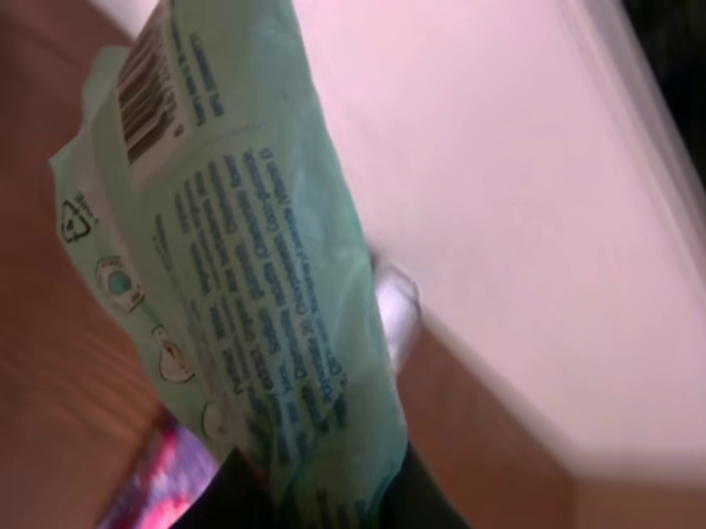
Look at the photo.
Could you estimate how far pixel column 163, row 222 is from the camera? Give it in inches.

About 3.2 in

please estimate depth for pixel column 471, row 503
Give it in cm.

About 78.1 cm

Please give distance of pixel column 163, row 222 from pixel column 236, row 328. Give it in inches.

About 0.9 in

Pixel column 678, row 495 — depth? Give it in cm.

About 92.9 cm

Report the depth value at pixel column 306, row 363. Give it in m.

About 0.072 m

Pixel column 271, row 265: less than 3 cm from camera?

No

